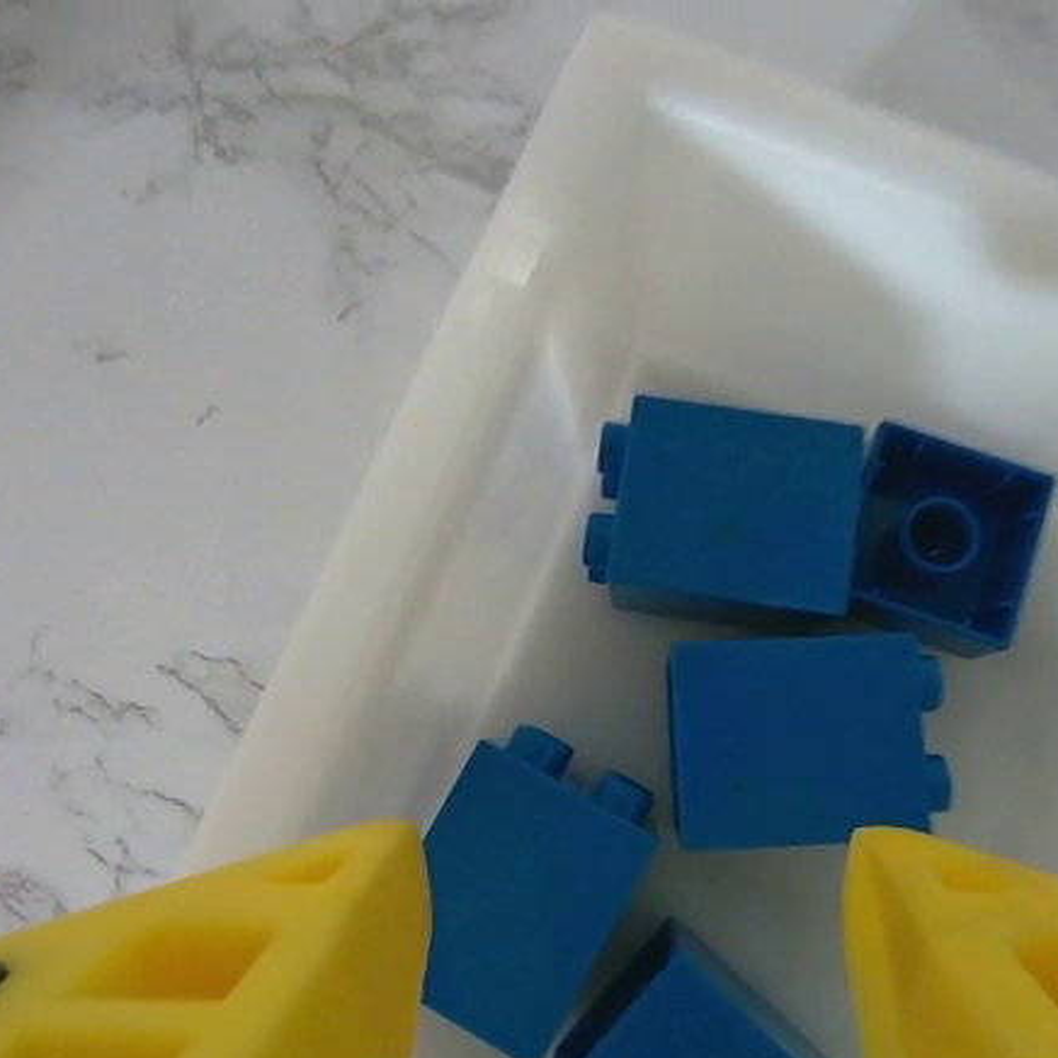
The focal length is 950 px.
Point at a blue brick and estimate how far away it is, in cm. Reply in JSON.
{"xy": [537, 860], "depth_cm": 14.4}
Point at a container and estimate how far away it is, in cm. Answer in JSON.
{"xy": [714, 231], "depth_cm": 13.1}
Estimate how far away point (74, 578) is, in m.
0.19
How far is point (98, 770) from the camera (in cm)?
18.1
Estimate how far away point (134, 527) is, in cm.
18.9
